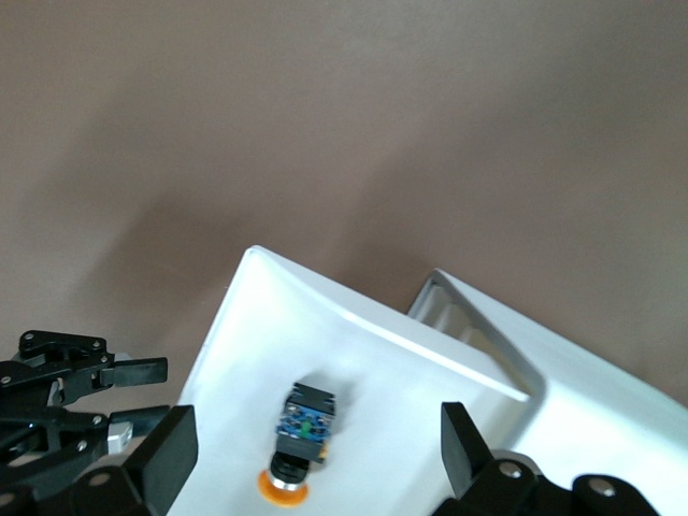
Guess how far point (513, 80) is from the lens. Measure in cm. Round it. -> It's about 46 cm away.
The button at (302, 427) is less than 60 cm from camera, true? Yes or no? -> Yes.
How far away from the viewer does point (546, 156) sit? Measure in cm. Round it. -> Around 48 cm.
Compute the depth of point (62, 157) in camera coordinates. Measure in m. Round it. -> It's roughly 0.47 m from the lens.
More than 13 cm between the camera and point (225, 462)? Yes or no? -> Yes.
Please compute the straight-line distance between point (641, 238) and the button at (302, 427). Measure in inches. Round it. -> Best guess: 19 in.
